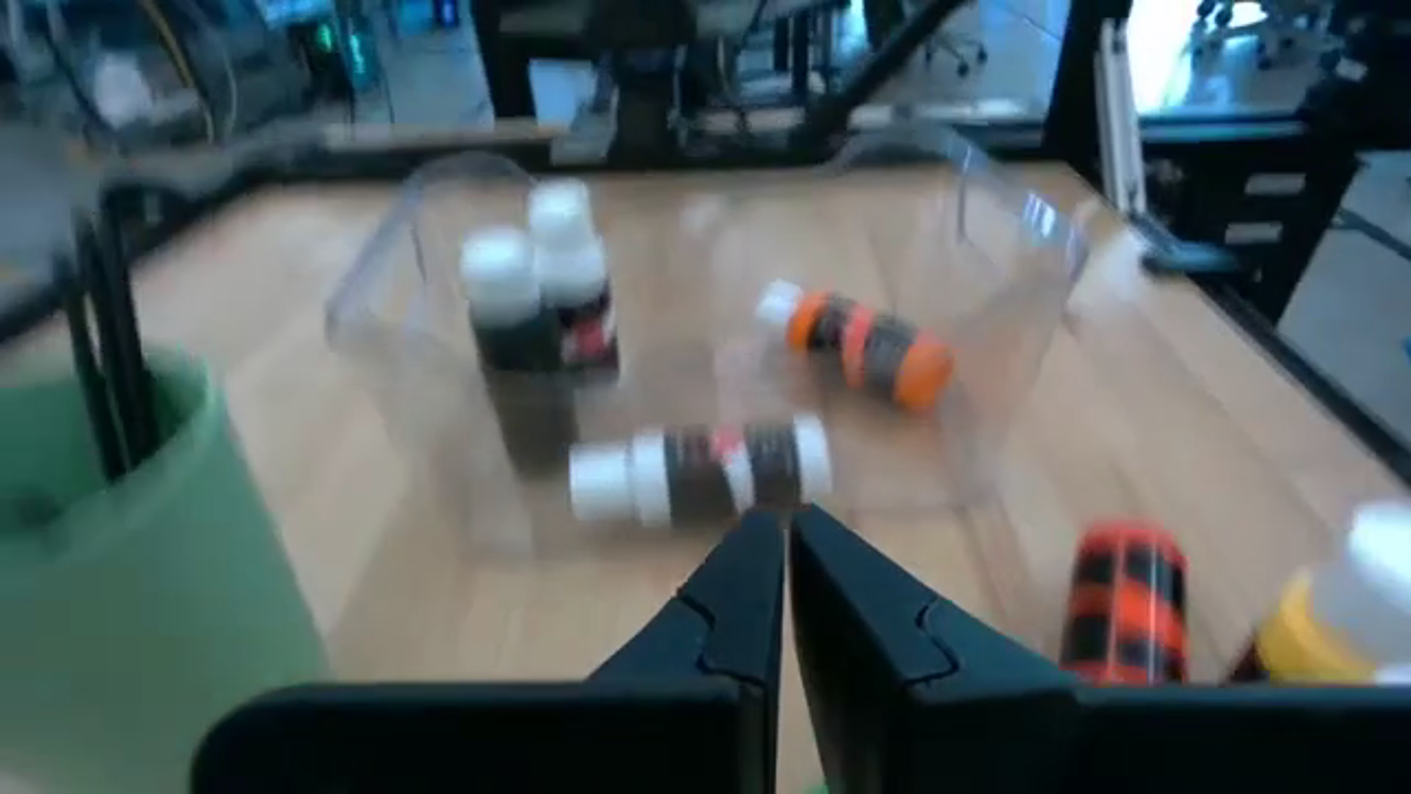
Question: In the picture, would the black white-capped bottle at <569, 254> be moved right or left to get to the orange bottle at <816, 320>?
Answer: right

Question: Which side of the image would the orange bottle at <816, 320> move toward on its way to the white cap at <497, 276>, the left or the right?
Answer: left

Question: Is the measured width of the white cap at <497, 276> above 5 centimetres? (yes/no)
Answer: no

